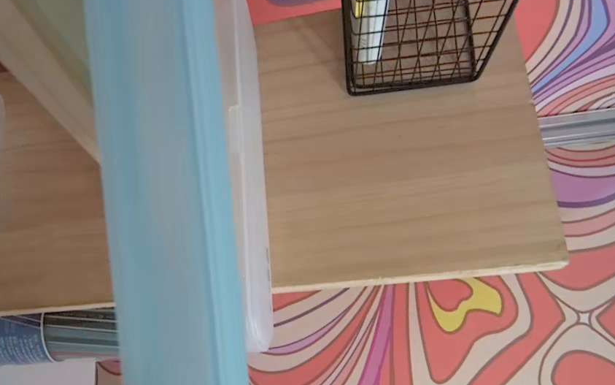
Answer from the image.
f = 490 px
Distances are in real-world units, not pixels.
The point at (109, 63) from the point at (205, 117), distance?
1.7 cm
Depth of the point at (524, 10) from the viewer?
61.7 cm
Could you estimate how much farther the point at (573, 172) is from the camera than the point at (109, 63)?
71.8 cm
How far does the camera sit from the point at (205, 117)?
7.8 cm
